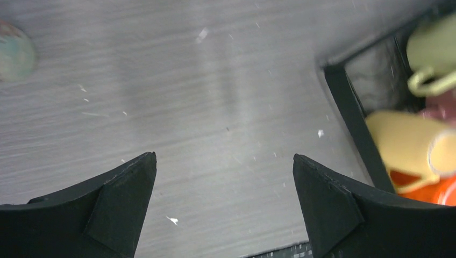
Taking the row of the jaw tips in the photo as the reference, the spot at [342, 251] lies below it.
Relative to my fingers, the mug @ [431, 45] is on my right.
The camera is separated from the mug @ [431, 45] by 12.2 in.
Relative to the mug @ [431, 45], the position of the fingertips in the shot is lower.
